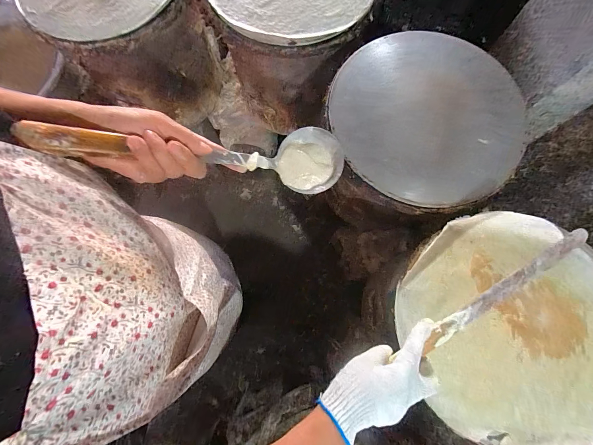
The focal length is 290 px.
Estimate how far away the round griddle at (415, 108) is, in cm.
58.6
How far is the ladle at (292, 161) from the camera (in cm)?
35.5
